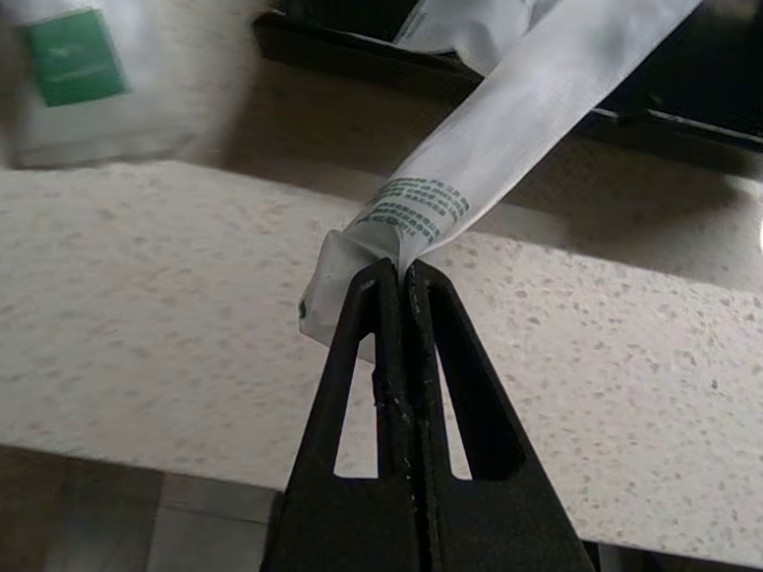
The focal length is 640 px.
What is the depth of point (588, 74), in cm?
15.0
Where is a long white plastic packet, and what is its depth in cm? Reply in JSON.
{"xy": [460, 150], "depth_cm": 13.6}
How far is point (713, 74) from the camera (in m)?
0.251
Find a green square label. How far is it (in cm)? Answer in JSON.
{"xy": [67, 40], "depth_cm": 20.7}
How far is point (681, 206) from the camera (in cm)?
26.5
